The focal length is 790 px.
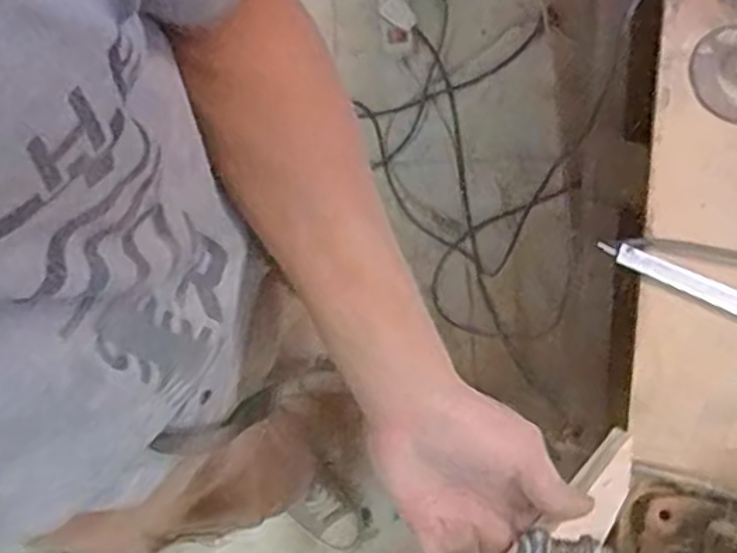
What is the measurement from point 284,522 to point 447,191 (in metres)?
0.613

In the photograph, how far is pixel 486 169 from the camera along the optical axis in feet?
4.467

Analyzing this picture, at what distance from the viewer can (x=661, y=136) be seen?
65.3 cm

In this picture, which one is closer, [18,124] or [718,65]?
[18,124]

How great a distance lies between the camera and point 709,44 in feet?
2.142

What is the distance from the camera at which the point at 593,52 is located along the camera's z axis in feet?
4.288

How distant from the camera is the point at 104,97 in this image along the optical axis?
0.248m

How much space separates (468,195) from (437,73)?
0.728ft

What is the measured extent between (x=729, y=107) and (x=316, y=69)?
423 millimetres

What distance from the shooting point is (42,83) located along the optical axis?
223 millimetres

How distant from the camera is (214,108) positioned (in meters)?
0.402

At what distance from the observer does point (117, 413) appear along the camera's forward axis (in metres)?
0.379

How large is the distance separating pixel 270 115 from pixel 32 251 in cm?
16.4

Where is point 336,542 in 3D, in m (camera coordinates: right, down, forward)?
(-0.049, 0.416, 1.257)

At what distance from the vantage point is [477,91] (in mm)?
1381

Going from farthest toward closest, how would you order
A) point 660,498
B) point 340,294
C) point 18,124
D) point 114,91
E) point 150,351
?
point 660,498 > point 340,294 > point 150,351 > point 114,91 > point 18,124

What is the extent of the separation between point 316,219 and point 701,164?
39.1cm

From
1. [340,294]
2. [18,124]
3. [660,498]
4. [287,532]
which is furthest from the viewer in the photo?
[287,532]

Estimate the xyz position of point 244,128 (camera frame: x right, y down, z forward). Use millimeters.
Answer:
(-62, -76, 404)

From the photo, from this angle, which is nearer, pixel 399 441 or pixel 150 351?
pixel 150 351

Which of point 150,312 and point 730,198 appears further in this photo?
point 730,198

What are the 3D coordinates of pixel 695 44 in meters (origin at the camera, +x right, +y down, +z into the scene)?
(0.283, -0.201, 0.654)

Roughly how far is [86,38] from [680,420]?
0.551 metres
